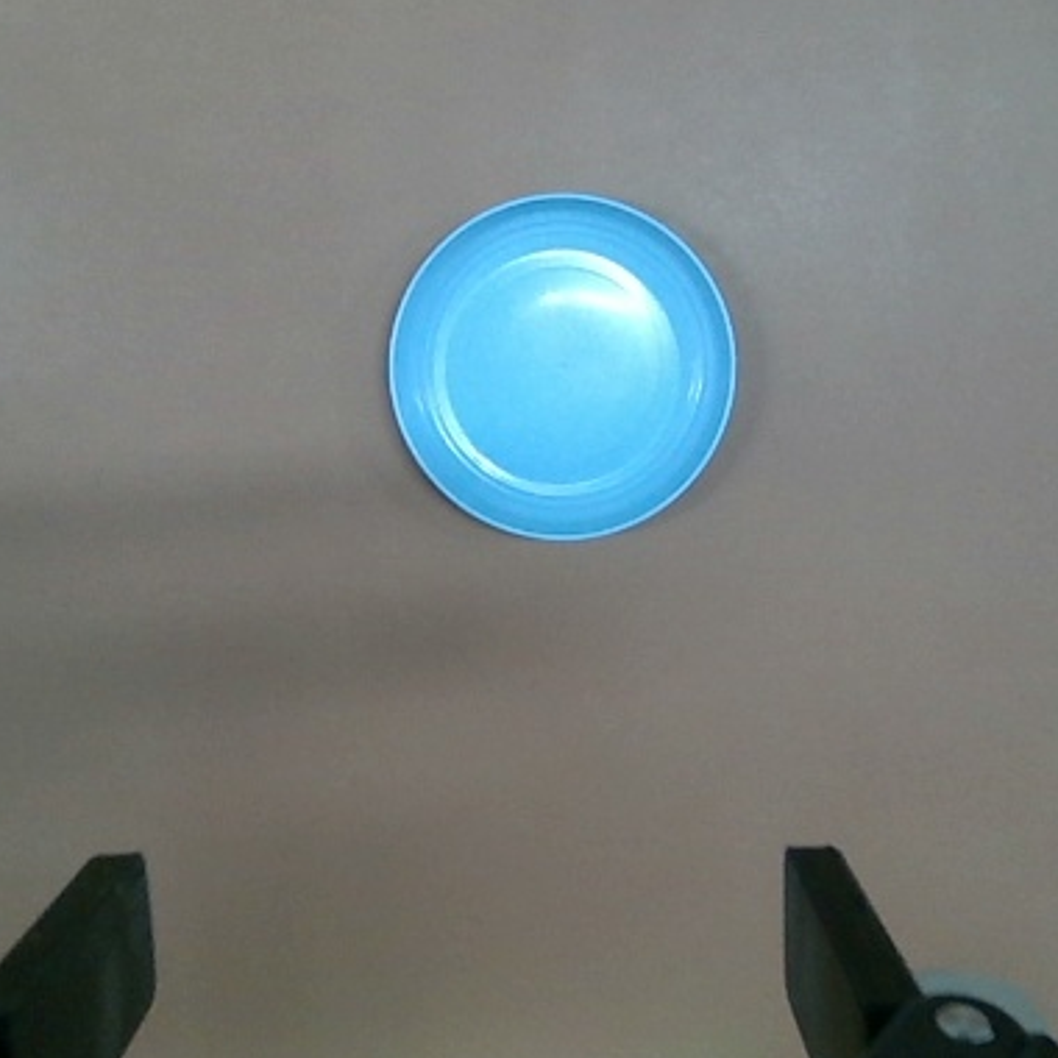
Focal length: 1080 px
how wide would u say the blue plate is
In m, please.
Approx. 0.196 m.

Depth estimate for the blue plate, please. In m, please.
Approx. 0.628 m.

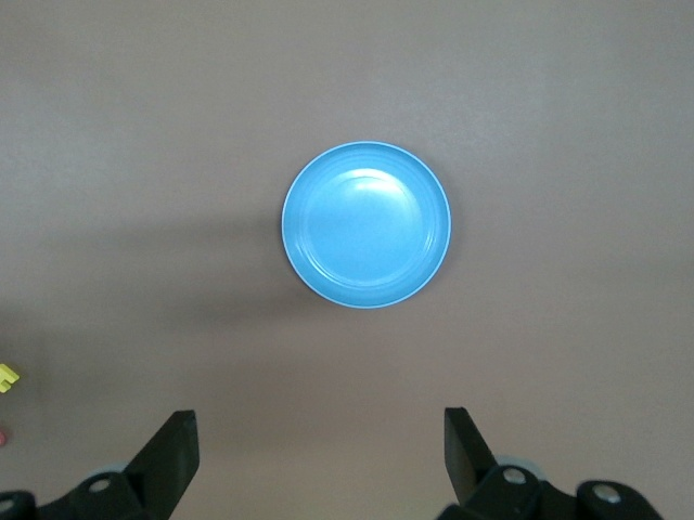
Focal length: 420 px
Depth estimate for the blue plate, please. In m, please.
Approx. 0.504 m.

